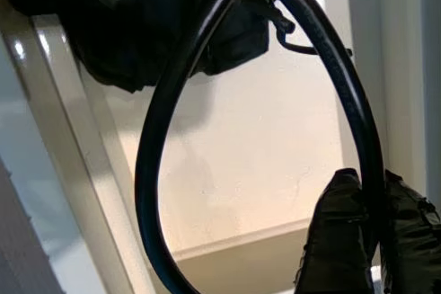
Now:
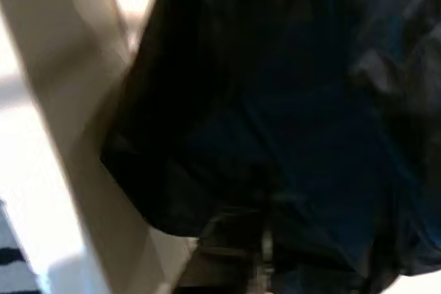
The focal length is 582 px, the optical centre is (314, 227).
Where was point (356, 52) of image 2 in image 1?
out of view
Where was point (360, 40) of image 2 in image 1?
out of view
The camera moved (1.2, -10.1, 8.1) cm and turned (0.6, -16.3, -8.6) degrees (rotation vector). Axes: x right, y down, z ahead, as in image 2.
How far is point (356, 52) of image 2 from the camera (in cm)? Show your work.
Match in image 1: out of view, so can't triangulate
Estimated depth ~ 14.2 cm
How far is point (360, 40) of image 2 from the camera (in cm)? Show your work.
Match in image 1: out of view, so can't triangulate
Estimated depth ~ 14.0 cm
